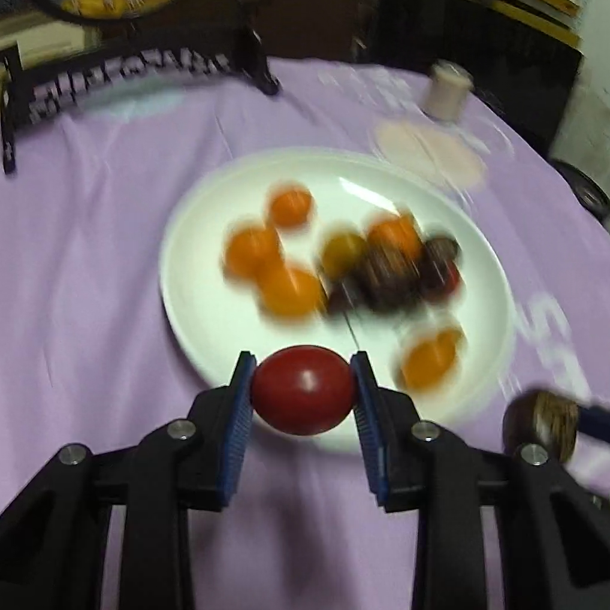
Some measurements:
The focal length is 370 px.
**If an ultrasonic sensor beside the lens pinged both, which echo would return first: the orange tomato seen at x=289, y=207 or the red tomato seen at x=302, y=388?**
the red tomato

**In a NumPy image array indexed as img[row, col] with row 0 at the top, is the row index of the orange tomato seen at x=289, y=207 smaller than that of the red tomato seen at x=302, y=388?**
yes

